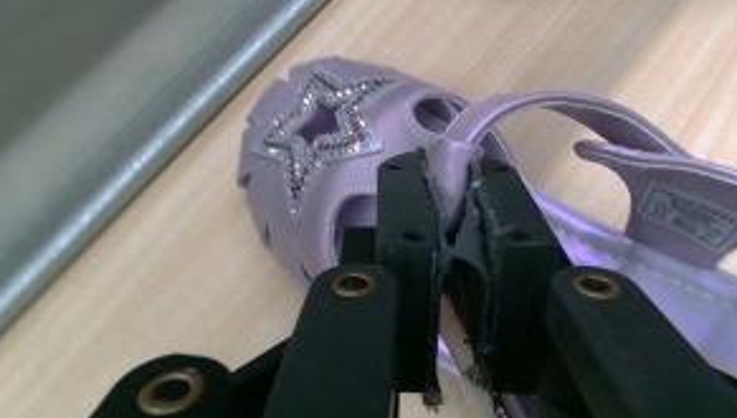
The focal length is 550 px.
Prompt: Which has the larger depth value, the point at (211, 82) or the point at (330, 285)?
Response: point at (211, 82)

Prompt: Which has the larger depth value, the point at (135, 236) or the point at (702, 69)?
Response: point at (135, 236)

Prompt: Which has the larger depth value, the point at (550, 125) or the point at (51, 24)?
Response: point at (51, 24)

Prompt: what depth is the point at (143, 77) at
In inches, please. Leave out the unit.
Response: 8.8

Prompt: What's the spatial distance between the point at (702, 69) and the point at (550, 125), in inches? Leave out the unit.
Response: 2.1

